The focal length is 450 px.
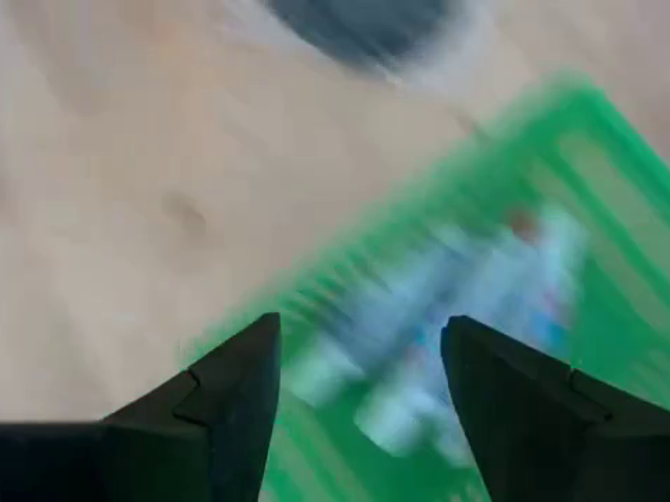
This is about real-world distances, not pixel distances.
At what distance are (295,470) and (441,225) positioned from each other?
0.384 feet

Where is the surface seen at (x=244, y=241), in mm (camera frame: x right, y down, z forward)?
(-38, -4, 192)

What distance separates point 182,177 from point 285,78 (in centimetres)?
6.2

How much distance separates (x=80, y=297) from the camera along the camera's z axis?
0.636 feet

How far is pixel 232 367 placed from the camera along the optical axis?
75mm

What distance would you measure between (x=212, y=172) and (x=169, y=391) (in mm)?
142

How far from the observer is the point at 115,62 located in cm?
20.1

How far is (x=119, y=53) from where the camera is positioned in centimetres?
20.1

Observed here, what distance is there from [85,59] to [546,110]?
7.97 inches

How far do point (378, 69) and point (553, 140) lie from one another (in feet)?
0.25

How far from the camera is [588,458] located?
0.06 m

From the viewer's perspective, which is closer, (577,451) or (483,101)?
(577,451)

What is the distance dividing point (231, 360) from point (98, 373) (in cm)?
14.6

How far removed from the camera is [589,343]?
18.1 cm

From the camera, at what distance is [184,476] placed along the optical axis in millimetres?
50

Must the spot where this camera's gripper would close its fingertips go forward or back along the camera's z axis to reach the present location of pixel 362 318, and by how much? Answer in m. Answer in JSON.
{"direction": "forward", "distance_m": 0.077}

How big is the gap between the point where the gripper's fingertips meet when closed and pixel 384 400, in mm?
86

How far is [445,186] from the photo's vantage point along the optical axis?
0.19 m

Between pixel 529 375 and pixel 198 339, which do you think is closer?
pixel 529 375

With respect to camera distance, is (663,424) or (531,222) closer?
(663,424)

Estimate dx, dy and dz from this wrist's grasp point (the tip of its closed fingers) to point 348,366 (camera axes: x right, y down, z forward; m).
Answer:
(-0.001, 0.027, 0.076)

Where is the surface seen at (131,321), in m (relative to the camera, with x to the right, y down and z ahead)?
(-0.088, 0.030, 0.192)

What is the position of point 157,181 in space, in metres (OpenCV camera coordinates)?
(-0.078, -0.030, 0.196)

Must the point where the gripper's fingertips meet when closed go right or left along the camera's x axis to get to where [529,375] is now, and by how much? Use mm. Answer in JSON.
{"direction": "right", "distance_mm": 25}

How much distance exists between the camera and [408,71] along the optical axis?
193 mm
